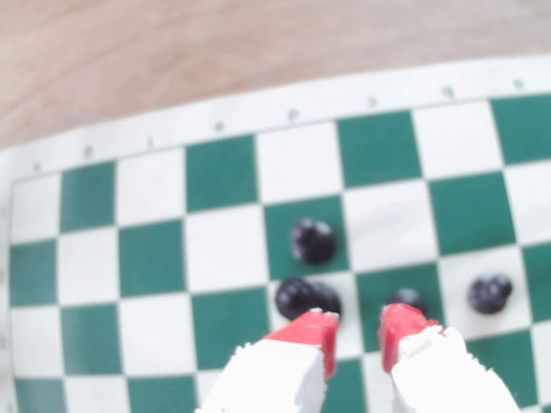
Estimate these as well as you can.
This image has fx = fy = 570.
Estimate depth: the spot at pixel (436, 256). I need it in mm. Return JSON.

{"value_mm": 238}

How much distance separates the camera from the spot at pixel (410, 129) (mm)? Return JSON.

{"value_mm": 258}

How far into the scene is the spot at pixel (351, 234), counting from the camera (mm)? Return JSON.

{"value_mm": 249}

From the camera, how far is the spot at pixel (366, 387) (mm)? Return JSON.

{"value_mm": 228}

